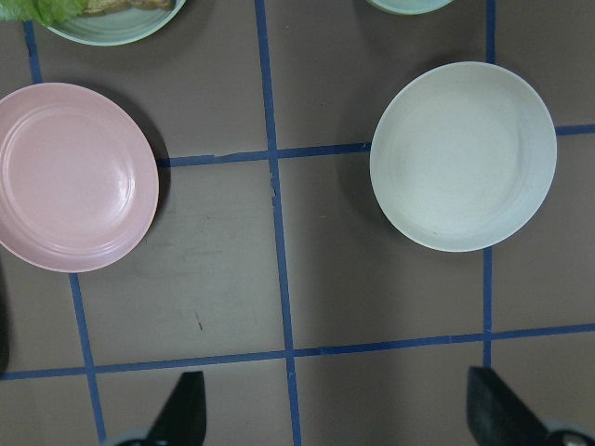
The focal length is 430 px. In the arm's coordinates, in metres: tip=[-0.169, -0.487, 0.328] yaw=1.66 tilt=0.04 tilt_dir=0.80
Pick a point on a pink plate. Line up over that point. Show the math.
Pink plate: pixel (79, 188)
Spot straight below the gripper: (304, 232)
Error right in the image ≈ -0.248 m
Error up in the image ≈ 0.055 m
Image right, in the arm's axes = (cos(yaw), sin(yaw)) = (cos(1.66), sin(1.66)) = (-0.089, 0.996)
Image up, in the arm's axes = (-sin(yaw), cos(yaw)) = (-0.996, -0.089)
Move = error right × image right + error up × image up = -0.248 × (-0.089, 0.996) + 0.055 × (-0.996, -0.089) = (-0.033, -0.252) m
New position = tip + move = (-0.169, -0.487) + (-0.033, -0.252) = (-0.202, -0.739) m
Distance to move = √((-0.033)² + (-0.252)²) = 0.254 m
Lined up before moving (within 0.02 m)? 0.254 ≥ 0.02, so no
